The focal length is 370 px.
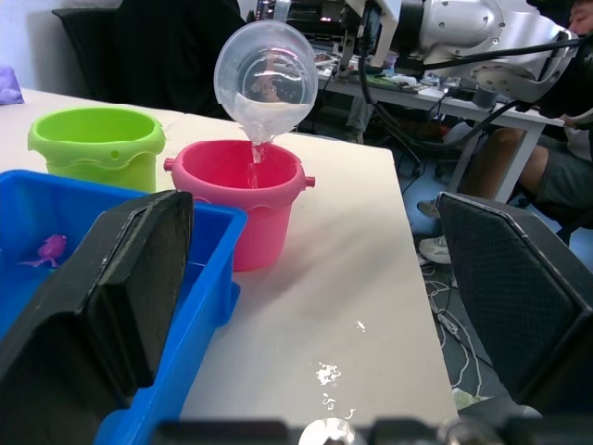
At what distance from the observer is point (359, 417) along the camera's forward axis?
0.738ft

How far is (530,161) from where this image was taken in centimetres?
114.6

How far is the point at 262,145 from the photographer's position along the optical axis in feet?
1.108

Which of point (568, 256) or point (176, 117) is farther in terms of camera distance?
point (176, 117)

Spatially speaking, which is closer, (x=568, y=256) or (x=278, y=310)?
(x=568, y=256)

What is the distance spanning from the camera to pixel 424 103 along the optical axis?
989mm

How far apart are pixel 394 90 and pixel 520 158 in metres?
0.429

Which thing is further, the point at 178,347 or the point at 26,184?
the point at 26,184

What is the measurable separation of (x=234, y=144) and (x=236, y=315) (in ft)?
0.529

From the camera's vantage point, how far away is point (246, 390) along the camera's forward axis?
0.757ft

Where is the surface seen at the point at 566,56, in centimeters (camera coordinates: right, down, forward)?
(22.4, -13.6, 29.1)

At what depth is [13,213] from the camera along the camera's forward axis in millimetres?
276

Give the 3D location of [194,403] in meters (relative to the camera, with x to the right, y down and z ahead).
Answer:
(-0.061, 0.110, 0.217)

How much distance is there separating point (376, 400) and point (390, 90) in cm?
92.1

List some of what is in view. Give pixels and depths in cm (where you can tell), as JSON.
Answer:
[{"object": "seated person", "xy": [556, 175], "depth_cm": 111.6}, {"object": "cup", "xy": [266, 78]}]

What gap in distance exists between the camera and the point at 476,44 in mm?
295

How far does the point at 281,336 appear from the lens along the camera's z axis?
0.899 ft
